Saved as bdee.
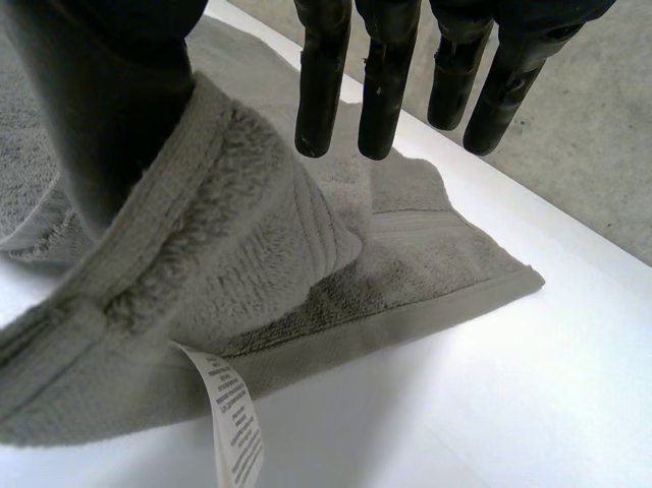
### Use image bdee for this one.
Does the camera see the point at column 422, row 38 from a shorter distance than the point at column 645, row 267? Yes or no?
no

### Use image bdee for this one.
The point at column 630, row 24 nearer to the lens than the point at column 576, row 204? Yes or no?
yes

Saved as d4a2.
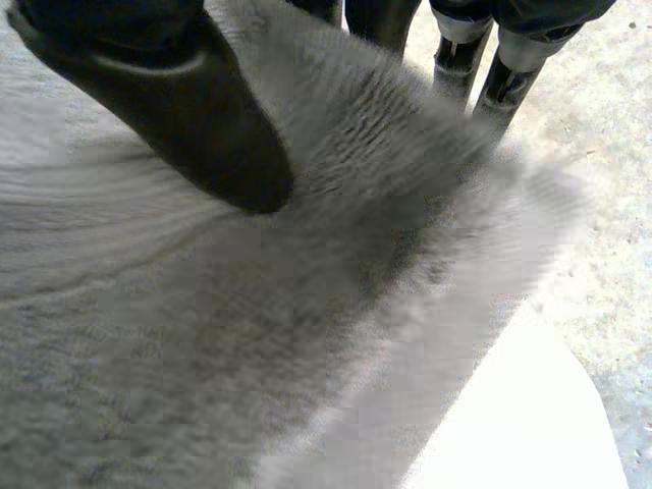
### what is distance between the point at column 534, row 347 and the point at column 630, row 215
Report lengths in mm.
181

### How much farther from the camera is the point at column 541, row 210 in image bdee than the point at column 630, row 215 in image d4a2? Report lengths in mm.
133

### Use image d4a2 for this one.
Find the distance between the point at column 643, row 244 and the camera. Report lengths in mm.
436

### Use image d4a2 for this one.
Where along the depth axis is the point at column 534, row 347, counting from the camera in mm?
426

